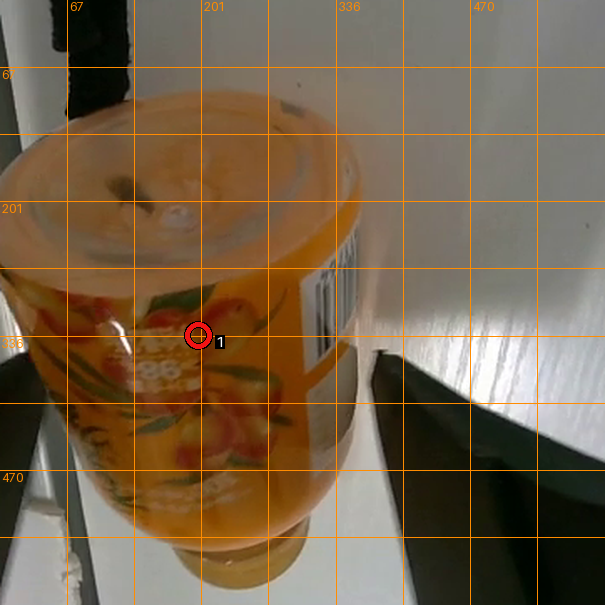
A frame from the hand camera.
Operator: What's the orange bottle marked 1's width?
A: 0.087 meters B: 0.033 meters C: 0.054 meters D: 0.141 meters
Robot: C
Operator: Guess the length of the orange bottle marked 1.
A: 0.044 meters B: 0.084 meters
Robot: B
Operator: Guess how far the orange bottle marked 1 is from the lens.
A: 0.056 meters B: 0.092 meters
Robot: B
